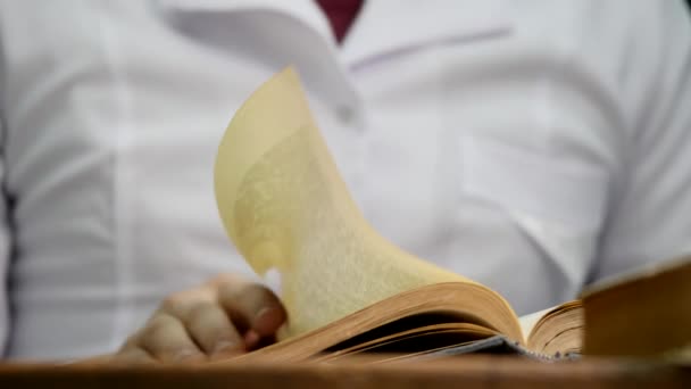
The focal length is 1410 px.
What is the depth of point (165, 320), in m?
0.943
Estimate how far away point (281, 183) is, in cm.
79.7
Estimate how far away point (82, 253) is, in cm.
118.2
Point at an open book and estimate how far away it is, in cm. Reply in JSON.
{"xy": [348, 253], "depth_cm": 78.9}
